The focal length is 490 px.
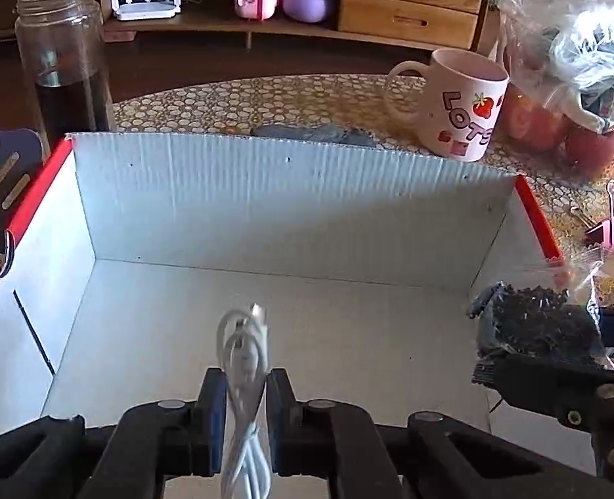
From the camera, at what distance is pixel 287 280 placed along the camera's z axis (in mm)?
337

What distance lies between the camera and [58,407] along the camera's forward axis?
246 mm

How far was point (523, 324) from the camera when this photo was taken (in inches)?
6.38

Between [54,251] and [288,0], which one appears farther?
[288,0]

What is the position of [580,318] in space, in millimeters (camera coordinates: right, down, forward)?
(100, 24, 158)

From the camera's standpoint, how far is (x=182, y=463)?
0.08 m

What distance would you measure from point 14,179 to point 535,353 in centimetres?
26.9

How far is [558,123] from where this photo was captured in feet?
1.51

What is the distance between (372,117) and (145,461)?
0.49m

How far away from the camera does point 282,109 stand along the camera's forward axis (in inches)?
20.16

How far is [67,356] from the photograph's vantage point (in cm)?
27.1

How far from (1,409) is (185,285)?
15.6 centimetres

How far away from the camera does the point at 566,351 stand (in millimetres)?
150

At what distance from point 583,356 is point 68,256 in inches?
10.76

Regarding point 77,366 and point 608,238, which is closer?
point 77,366

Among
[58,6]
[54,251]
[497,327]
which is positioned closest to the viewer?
[497,327]

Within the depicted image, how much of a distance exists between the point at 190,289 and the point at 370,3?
59.02 inches

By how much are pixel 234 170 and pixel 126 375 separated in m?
0.14

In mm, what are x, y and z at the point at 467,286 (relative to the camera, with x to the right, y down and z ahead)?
(116, 26, 343)

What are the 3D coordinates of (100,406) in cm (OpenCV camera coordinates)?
(-11.5, 8.9, 25.2)

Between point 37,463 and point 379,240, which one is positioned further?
point 379,240

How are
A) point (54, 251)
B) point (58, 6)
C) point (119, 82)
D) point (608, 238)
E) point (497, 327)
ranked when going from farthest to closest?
point (119, 82) → point (608, 238) → point (58, 6) → point (54, 251) → point (497, 327)

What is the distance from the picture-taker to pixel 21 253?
0.21 metres
